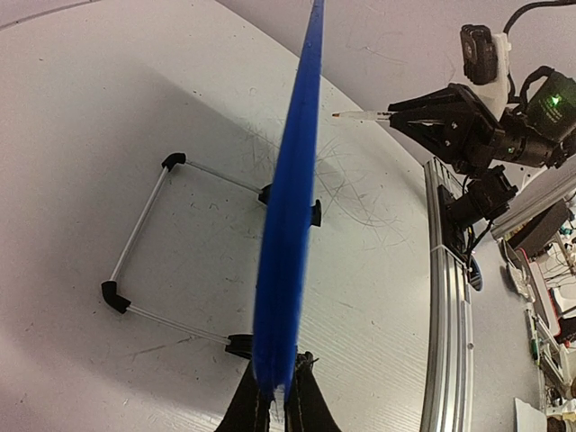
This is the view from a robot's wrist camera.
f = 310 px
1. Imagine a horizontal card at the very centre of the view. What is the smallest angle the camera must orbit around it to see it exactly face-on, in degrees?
47 deg
